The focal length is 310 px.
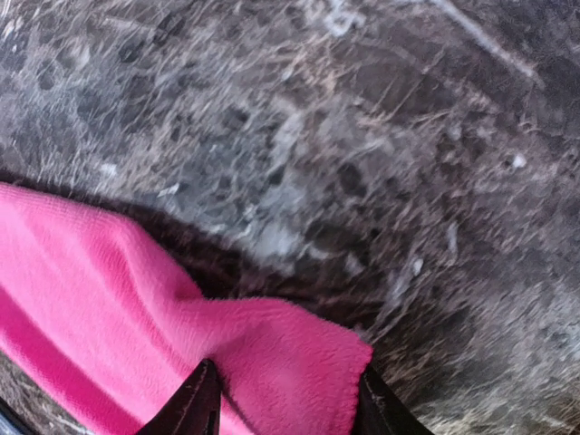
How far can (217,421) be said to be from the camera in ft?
0.29

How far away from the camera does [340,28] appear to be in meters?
0.08

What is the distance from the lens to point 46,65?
106 millimetres

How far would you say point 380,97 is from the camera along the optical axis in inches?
3.12

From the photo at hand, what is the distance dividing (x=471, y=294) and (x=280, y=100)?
83 mm

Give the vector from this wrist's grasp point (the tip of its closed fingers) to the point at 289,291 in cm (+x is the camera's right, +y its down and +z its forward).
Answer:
(0.2, -2.9, 0.2)

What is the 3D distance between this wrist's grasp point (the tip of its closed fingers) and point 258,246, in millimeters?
44

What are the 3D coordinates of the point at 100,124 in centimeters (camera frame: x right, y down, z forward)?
(-7.0, -3.6, 10.2)

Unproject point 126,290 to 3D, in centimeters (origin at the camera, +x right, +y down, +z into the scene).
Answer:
(-5.6, 2.6, 10.1)

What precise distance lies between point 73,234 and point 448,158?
0.434 feet

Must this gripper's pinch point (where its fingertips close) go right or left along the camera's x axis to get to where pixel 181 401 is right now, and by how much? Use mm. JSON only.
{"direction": "left", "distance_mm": 26}

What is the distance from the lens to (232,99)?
0.09 metres

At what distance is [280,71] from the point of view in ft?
0.28

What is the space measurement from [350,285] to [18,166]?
167mm

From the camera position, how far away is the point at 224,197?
9.5cm

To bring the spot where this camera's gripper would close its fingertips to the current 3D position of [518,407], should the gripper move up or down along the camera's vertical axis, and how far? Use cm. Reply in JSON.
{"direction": "down", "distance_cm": 2.3}

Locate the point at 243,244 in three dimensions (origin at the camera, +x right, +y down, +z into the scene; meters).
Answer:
(-0.012, 0.008, 0.096)

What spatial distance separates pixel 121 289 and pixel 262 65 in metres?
0.09

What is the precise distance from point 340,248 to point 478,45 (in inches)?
2.95

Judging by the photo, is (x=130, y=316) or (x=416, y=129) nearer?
(x=416, y=129)

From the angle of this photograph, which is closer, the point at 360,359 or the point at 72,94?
the point at 360,359

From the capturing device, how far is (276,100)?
0.09 meters

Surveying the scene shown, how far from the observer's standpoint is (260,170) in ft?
0.30

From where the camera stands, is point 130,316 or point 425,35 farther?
point 130,316

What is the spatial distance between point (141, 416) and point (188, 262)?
85mm
